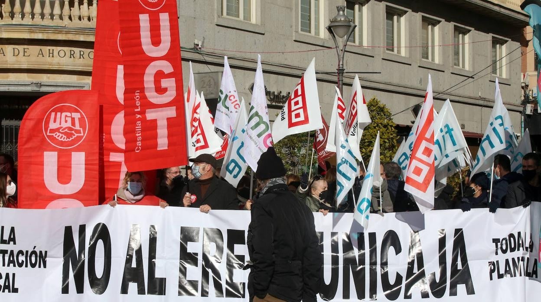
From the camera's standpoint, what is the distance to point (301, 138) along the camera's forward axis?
16.6 metres

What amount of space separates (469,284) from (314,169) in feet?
27.8

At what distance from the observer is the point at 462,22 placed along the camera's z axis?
88.2 feet

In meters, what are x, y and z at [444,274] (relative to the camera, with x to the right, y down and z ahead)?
(1.91, 1.36, 8.02)

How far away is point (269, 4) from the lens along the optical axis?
1858 centimetres

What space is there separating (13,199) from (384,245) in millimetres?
4401

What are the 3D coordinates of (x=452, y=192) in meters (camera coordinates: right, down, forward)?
(2.96, 0.68, 11.84)

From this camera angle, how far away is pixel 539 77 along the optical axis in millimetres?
8680

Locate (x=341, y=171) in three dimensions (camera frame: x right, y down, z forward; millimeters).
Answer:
(799, 231, 8172)

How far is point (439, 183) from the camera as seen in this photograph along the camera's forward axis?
9906 mm

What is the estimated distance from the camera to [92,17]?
569 inches

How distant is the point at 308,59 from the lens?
65.1ft

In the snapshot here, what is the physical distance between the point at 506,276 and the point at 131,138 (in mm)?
4410

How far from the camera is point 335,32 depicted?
1350 centimetres

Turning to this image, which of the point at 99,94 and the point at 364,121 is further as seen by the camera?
the point at 364,121

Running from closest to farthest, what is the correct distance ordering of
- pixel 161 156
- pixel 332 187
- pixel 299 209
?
pixel 299 209 → pixel 161 156 → pixel 332 187

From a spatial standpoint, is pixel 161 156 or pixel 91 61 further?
pixel 91 61

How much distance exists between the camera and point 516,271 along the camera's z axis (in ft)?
27.0

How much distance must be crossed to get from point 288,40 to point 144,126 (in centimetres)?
1242

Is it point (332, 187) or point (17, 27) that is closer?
point (332, 187)

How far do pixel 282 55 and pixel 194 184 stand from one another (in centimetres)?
1121

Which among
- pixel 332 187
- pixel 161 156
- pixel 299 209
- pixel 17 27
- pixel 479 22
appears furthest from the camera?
pixel 479 22

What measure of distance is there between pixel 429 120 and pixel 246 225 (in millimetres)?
2337
